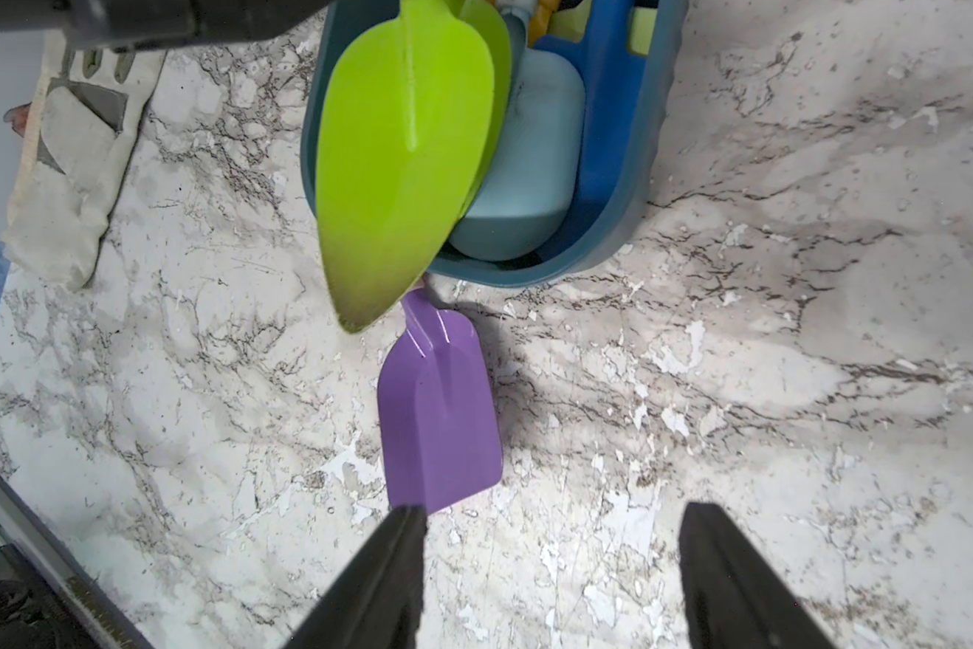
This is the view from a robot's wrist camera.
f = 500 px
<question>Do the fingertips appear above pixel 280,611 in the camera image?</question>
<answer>yes</answer>
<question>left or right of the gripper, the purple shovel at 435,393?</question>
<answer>left</answer>
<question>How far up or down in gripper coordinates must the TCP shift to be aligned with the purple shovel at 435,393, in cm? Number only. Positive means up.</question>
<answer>-8.7</answer>
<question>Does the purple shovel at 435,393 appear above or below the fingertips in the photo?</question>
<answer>above</answer>
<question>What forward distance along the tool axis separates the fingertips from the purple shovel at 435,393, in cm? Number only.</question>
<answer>13.9</answer>
